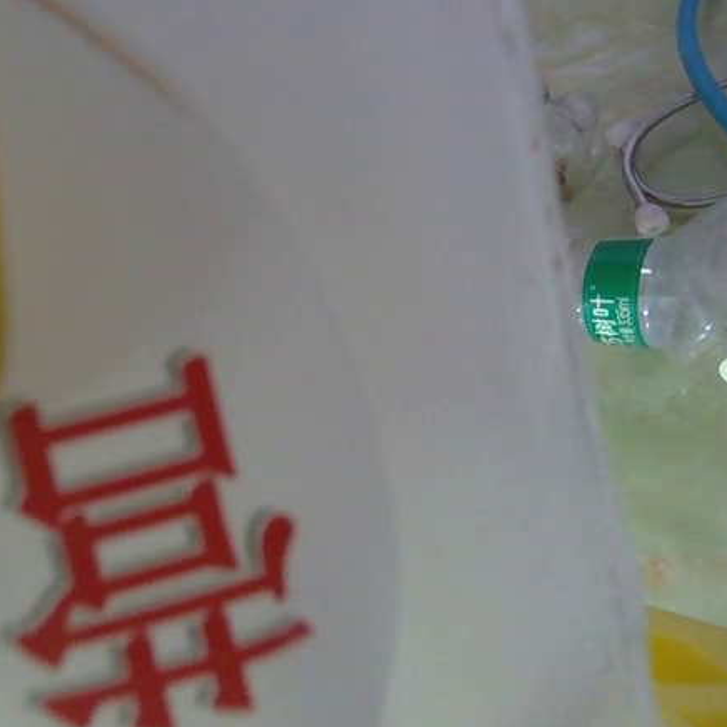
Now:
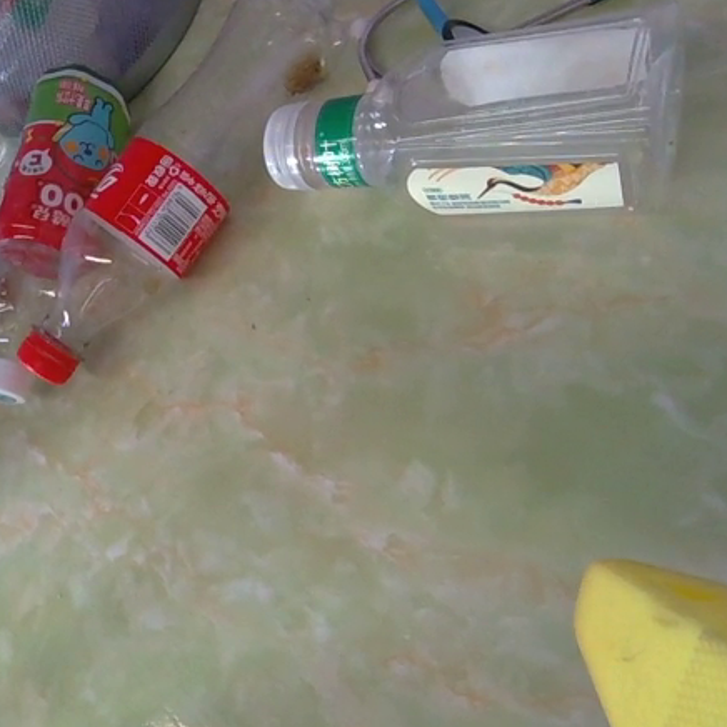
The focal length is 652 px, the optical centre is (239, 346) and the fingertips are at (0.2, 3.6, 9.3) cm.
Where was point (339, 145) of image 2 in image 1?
[617, 304]
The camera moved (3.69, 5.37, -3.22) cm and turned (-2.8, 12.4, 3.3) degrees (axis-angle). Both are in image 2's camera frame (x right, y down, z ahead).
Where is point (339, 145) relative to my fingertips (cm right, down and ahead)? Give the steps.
Match in image 1: (617, 304)
Lens distortion: small
With the camera's turn undone = (617, 304) rotated by (2.8, -12.4, -3.3) degrees = (445, 261)
Shift in y = 261 − 145 = 116 px
Pixels from centre = 261 − 346 = -85 px
Depth = (focal length × move down − pixels from centre × move ahead) / shift = (652 × 5.37 − (-85) × (-3.22)) / 116 = (3501.24 − 273.7) / 116 = 3227.54 / 116 = 27.8 cm
Right of the camera = (x − centre x) × depth / focal length = (339 − 239) × 27.8 / 652 = 4.3 cm
Down from the camera = (y − centre y) × depth / focal length = (145 − 346) × 27.8 / 652 = -8.6 cm
Offset = (right, down, depth) − fingertips = (4.3, -8.6, 27.8) − (0.2, 3.6, 9.3) = (4.1, -12.2, 18.5) cm
If I closed now, would that point be between the fingertips? no
